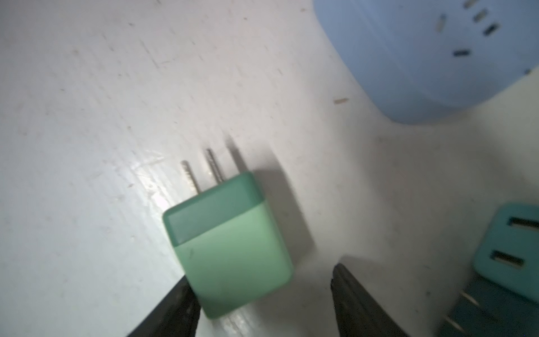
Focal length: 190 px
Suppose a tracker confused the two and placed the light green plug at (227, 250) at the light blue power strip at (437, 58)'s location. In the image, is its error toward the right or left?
Right

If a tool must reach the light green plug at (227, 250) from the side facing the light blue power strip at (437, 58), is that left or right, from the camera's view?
Right

